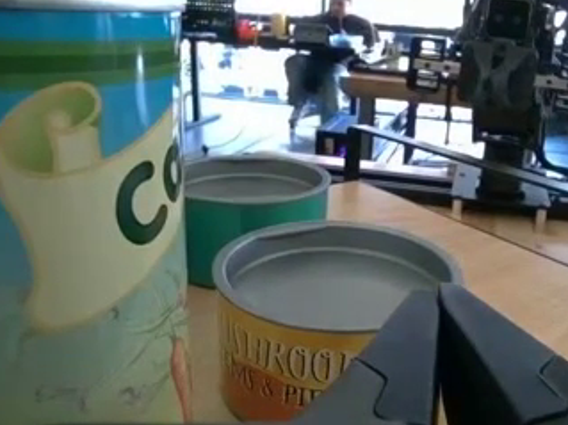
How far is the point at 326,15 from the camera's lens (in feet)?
12.502

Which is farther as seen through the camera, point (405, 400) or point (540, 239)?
point (540, 239)

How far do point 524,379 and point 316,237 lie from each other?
112mm

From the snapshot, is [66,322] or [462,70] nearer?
[66,322]

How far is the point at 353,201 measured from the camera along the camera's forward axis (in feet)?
1.006

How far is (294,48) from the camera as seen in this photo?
3.830m

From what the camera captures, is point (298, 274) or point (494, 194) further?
point (494, 194)

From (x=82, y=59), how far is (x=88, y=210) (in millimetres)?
19

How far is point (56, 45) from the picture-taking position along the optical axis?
0.070 metres

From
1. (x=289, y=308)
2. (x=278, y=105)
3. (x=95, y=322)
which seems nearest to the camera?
(x=95, y=322)

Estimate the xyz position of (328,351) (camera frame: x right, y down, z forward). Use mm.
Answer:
(10, 30, 124)

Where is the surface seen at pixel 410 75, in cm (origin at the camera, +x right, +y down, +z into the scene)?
(13.3, -14.4, 59.1)

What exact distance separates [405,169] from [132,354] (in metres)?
0.778

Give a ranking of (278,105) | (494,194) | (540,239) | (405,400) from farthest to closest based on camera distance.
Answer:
(278,105) > (494,194) > (540,239) > (405,400)

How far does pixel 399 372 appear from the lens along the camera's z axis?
6.9cm

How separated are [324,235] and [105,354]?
0.323ft

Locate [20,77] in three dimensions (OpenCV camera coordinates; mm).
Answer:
(-29, -15, 70)

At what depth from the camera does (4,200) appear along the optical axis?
7.2 centimetres

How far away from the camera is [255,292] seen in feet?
0.491

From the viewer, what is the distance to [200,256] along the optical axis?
20.8 centimetres

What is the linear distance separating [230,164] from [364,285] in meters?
0.107

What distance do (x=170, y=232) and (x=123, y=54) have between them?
0.027m

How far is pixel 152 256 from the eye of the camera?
8.7 cm
